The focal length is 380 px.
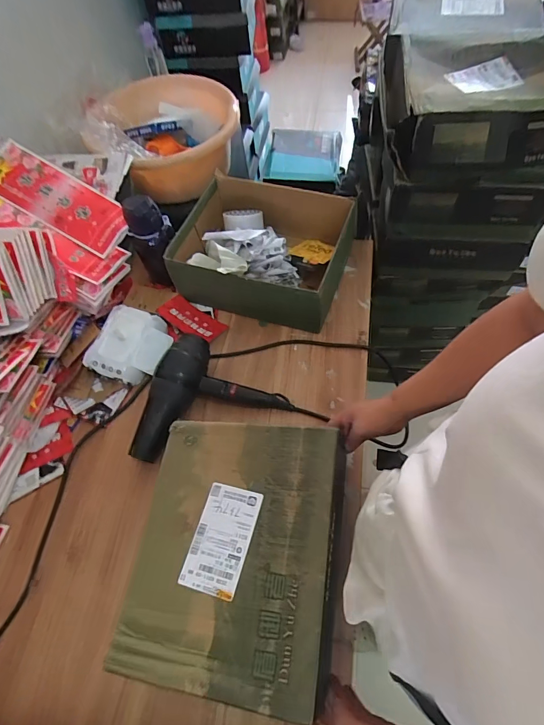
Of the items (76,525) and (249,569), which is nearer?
(249,569)

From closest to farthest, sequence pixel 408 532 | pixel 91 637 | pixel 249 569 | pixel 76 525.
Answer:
pixel 408 532
pixel 249 569
pixel 91 637
pixel 76 525

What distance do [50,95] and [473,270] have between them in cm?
145.3

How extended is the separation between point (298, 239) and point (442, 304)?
48.4 cm

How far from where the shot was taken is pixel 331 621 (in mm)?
545

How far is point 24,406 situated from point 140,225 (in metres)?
0.392

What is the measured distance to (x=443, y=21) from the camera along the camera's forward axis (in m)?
0.821

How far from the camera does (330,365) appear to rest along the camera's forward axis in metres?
0.750

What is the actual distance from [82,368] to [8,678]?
1.594 ft

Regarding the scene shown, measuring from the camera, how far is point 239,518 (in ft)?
1.629

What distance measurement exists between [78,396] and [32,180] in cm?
44.1

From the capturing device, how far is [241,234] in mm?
785

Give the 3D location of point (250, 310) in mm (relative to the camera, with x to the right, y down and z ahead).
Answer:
(-41, -104, 793)

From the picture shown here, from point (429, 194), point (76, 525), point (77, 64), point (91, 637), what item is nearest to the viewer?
point (91, 637)

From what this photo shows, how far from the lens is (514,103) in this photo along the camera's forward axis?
2.155ft

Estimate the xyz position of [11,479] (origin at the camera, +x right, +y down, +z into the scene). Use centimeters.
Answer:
(-45.2, 20.6, 69.7)

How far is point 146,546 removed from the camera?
0.504 meters

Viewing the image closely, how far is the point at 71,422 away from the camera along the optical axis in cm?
75.5

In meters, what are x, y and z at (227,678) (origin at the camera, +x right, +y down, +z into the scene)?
(-0.048, 0.349, 0.409)

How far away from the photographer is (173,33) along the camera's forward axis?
58.89 inches

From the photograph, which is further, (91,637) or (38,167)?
(38,167)

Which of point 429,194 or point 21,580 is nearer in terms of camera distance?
point 21,580

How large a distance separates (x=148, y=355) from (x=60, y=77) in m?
1.150
